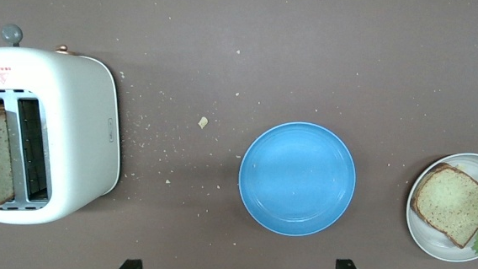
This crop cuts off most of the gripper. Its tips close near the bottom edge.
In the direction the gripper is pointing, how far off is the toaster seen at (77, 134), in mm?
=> Something like 255 millimeters.
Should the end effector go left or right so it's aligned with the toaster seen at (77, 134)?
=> Going by the photo, left.
